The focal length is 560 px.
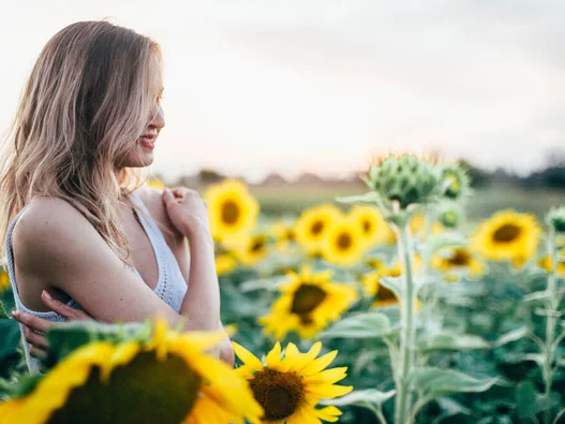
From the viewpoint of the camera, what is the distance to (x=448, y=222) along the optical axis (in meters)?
3.56

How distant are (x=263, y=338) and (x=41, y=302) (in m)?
2.03

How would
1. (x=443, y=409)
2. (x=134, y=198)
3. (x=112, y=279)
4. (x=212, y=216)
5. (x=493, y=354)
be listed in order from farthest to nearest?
(x=212, y=216) > (x=493, y=354) > (x=443, y=409) > (x=134, y=198) > (x=112, y=279)

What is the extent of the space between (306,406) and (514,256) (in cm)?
331

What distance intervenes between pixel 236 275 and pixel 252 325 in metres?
1.20

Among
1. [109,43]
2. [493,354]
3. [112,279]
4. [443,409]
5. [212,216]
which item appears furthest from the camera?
[212,216]

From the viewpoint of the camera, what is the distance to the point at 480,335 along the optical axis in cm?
347

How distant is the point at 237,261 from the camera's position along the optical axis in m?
4.84

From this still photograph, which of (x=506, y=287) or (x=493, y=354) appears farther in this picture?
(x=506, y=287)

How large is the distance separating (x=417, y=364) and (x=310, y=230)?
214 centimetres

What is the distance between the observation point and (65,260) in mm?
1290

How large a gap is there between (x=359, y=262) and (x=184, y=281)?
256cm

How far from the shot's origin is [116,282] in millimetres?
1296

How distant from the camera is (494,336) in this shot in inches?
133

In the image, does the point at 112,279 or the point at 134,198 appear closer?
the point at 112,279

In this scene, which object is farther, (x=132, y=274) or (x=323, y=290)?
(x=323, y=290)

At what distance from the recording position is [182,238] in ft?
6.40

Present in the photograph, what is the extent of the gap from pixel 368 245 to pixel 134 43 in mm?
3049

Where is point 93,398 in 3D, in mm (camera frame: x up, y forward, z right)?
(-205, 610, -208)

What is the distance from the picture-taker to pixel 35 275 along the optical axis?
1.35 m

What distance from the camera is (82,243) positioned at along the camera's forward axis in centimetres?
130

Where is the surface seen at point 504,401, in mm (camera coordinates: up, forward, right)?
(-785, 2332, 917)

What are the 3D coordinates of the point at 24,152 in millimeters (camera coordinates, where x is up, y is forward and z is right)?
(163, 1530, -715)
